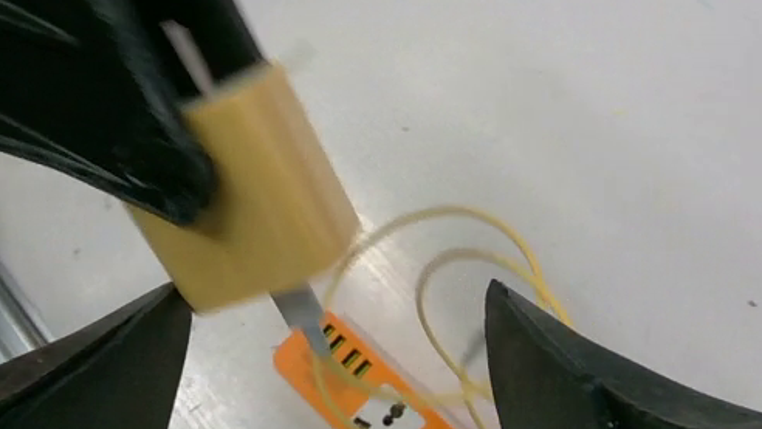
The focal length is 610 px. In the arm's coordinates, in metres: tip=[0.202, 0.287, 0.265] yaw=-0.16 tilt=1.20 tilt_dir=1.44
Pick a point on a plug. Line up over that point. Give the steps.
Plug: at (254, 192)
Going straight down, the gripper lands at: (334, 298)
Gap right in the image ~ -0.013 m
Gap up in the image ~ 0.015 m
Image right, in the arm's axes = (cos(yaw), sin(yaw)) = (cos(-0.16), sin(-0.16)) = (0.987, -0.159)
Image up, in the arm's axes = (-sin(yaw), cos(yaw)) = (0.159, 0.987)
Move = gap right * image right + gap up * image up = -0.013 * (0.987, -0.159) + 0.015 * (0.159, 0.987) = (-0.010, 0.017) m
New position = tip + move = (0.202, 0.287) + (-0.010, 0.017) = (0.192, 0.304) m
Distance to move = sqrt((-0.010)**2 + 0.017**2) = 0.01972 m
Lined up before the move (within 0.02 m)? 0.01972 < 0.02, so yes
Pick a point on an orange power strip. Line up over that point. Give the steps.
Orange power strip: at (389, 425)
Going straight down, the gripper lands at: (334, 298)
Gap right in the image ~ 0.005 m
Gap up in the image ~ -0.031 m
Image right, in the arm's axes = (cos(yaw), sin(yaw)) = (cos(-0.16), sin(-0.16)) = (0.987, -0.159)
Image up, in the arm's axes = (-sin(yaw), cos(yaw)) = (0.159, 0.987)
Move = gap right * image right + gap up * image up = 0.005 * (0.987, -0.159) + (-0.031) * (0.159, 0.987) = (0.000, -0.031) m
New position = tip + move = (0.202, 0.287) + (0.000, -0.031) = (0.202, 0.256) m
Distance to move = sqrt(0.000**2 + (-0.031)**2) = 0.031 m
Lined up before the move (within 0.02 m)? 0.031 >= 0.02, so no
